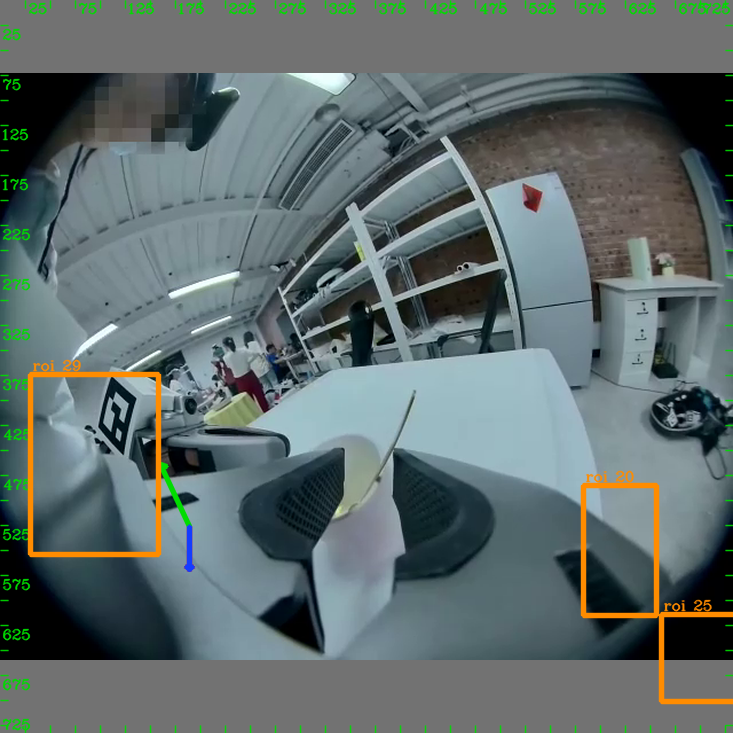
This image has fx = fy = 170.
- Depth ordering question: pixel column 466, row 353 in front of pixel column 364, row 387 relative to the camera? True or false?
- False.
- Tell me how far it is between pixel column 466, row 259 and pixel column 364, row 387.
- Approximately 1.76 metres.
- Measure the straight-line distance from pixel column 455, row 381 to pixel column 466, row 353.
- Approximately 1.71 metres.
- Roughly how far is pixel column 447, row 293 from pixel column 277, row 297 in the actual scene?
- Approximately 4.01 metres.
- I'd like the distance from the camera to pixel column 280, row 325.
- Approximately 3.78 metres.
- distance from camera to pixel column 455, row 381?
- Approximately 0.34 metres.
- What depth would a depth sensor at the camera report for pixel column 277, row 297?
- Approximately 3.96 metres.
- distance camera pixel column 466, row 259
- Approximately 1.43 metres.
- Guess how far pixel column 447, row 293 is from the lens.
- Approximately 1.71 metres.
